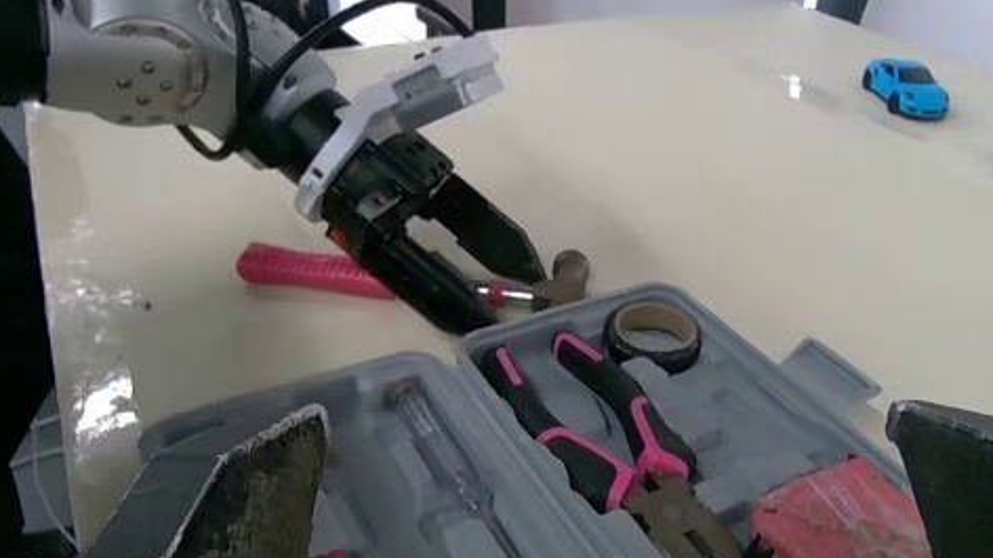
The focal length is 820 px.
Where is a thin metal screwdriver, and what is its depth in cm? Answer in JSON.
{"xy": [449, 464], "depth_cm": 30.3}
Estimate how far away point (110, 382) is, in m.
0.359
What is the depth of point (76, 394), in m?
0.354
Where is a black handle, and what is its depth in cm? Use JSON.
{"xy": [663, 453], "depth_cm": 29.8}
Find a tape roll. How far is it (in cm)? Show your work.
Pixel: (644, 316)
Endpoints: (607, 324), (701, 346)
Apparent span = sqrt((701 - 607)^2 + (346 - 324)^2) = 97 px
True span: about 4.2 cm
Distance = focal length * true span / apparent span = 820 * 4.2 / 97 = 35.5 cm
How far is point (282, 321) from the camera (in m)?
0.390
